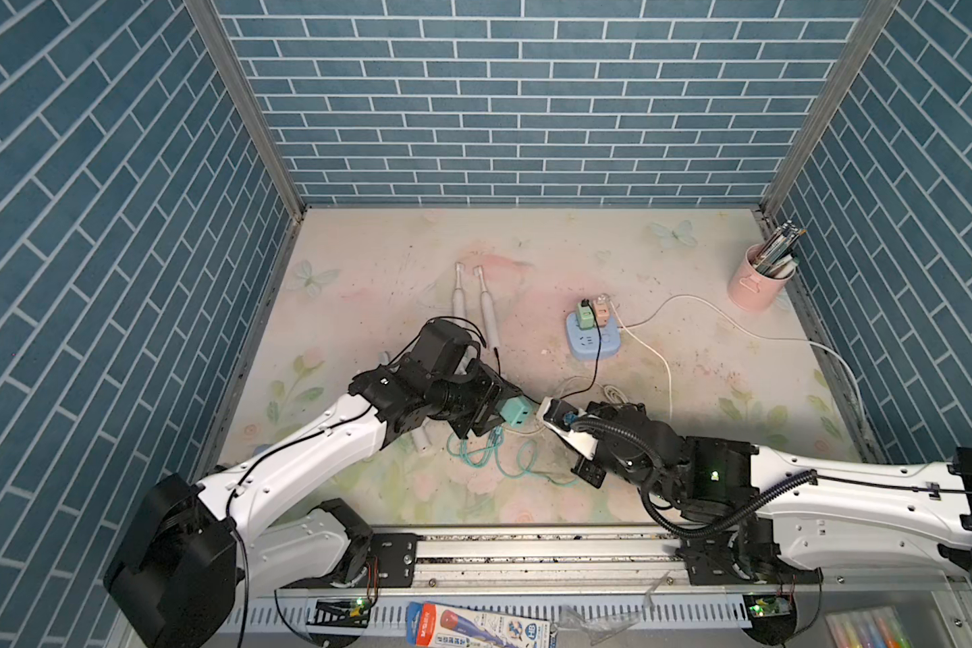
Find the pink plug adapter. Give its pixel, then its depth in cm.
(602, 303), 96.1 cm
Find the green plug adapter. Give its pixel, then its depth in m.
(585, 320), 0.949 m
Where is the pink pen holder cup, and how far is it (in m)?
(761, 272), 1.001 m
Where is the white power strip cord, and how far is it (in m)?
(738, 319), 1.036 m
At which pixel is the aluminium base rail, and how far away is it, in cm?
(586, 580), 74.2 cm
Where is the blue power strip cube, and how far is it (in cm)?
(583, 343), 96.6 cm
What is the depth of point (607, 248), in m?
1.154
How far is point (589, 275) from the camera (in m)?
1.116
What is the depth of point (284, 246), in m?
1.218
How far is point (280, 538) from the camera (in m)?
0.549
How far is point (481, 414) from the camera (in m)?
0.707
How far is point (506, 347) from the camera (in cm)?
99.0
